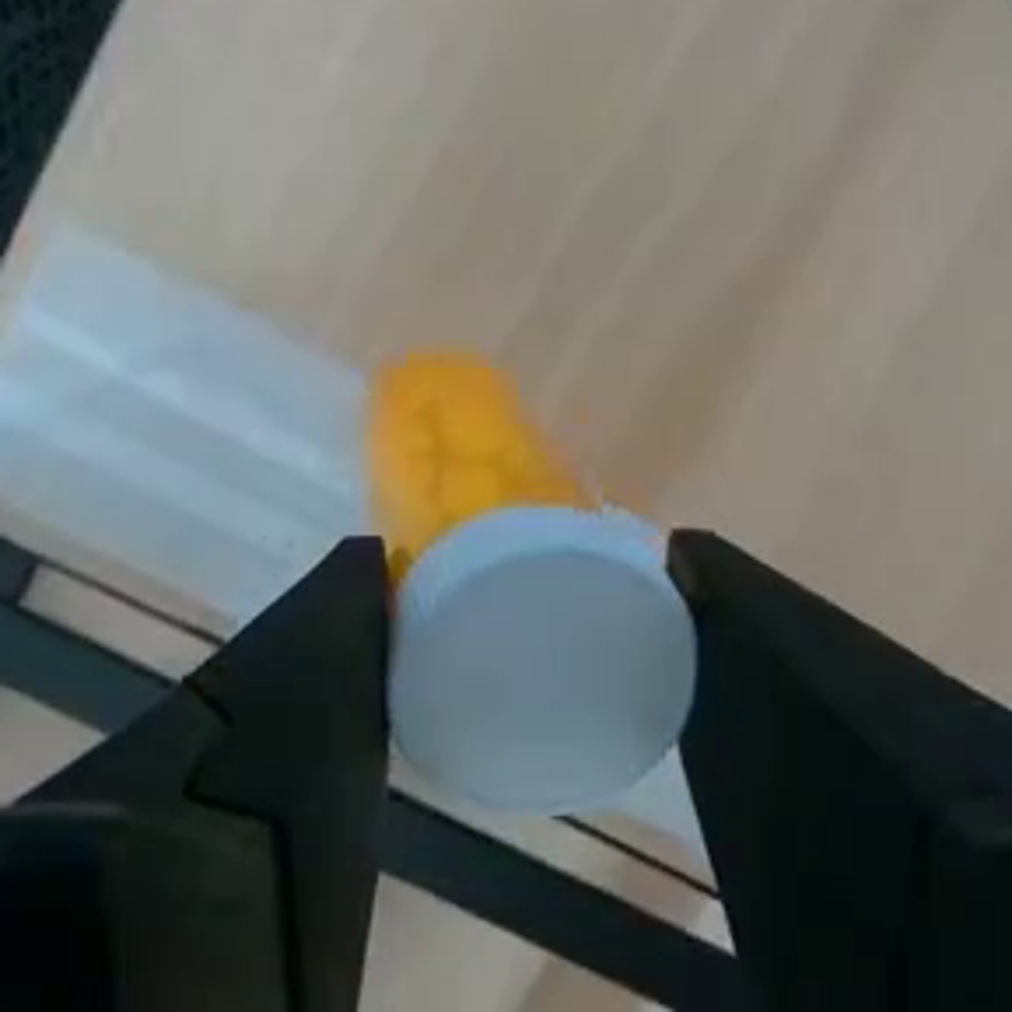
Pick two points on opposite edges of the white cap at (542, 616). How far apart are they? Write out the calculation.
Actual size ≈ 2.6 cm
Opposite edges: (542, 509), (542, 810)
Size in the image = 810 − 509 = 301 px
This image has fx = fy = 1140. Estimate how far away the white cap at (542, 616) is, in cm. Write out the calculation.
Distance from the camera = focal length × actual size / size in the image = 1140 × 2.6 / 301 = 9.8 cm
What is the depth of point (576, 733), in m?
0.09
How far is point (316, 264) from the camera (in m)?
0.17
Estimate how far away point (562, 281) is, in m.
0.17
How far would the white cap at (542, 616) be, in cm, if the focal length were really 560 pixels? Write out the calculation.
Distance from the camera = focal length × actual size / size in the image = 560 × 2.6 / 301 = 4.8 cm
